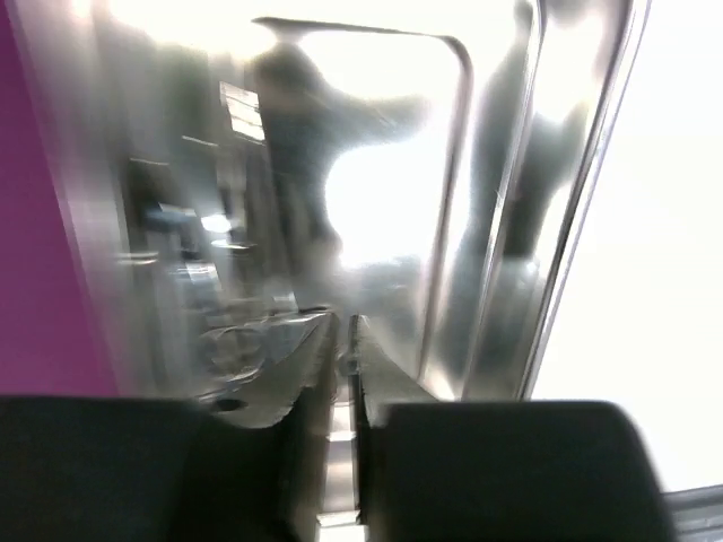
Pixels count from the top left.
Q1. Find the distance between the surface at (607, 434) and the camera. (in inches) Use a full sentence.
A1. The surface at (607, 434) has a depth from the camera of 1.2 inches.

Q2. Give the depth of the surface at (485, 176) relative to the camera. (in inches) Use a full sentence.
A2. The surface at (485, 176) has a depth from the camera of 7.5 inches.

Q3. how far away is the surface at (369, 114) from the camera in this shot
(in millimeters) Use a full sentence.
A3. From the lens, the surface at (369, 114) is about 171 millimeters away.

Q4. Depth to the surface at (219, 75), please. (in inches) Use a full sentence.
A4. From where the picture was taken, the surface at (219, 75) is about 6.2 inches away.

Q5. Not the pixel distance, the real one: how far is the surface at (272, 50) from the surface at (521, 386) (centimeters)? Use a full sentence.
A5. The actual distance between the surface at (272, 50) and the surface at (521, 386) is close to 20.6 centimeters.

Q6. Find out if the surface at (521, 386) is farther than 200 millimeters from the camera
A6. Yes.

